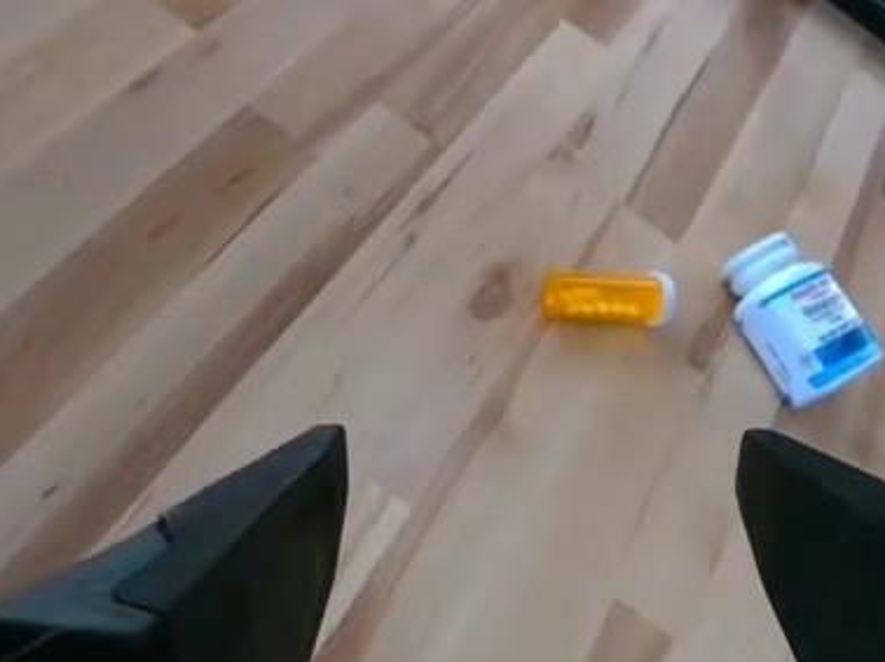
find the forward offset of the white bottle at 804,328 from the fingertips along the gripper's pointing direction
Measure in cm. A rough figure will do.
The forward distance from the fingertips along the tool axis to the white bottle at 804,328 is 26 cm.
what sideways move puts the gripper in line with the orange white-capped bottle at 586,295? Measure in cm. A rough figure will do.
To line the gripper up with the orange white-capped bottle at 586,295, it needs to move 4 cm right.
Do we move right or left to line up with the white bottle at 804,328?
In this image, the white bottle at 804,328 sits on the gripper's right.
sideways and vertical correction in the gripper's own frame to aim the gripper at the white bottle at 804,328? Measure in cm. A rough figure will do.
The alignment correction needed for the white bottle at 804,328 in the tool frame is 15 cm right and 7 cm down.
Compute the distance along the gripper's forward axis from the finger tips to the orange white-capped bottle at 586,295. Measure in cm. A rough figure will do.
In the gripper's forward direction, the gap from the tips to the orange white-capped bottle at 586,295 measures 26 cm.
